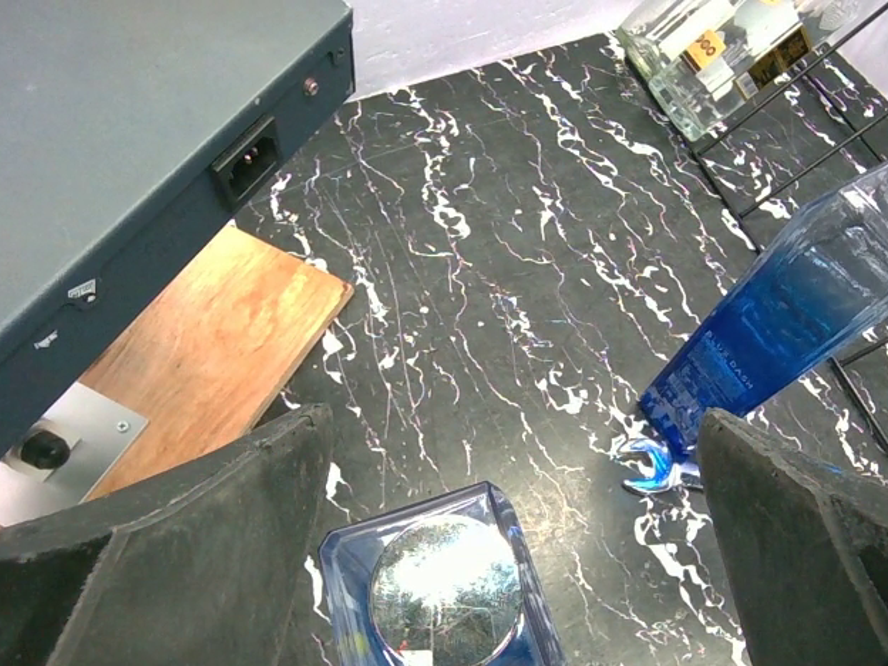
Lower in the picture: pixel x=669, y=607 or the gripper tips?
pixel x=669, y=607

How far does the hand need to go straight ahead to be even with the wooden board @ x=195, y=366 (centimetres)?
approx. 20.2 cm

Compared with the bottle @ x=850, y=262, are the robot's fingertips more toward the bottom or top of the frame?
bottom

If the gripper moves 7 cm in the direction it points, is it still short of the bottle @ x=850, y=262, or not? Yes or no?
yes

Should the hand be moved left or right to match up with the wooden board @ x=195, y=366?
left

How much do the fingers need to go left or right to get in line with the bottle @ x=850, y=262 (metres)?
right by 0.143 m

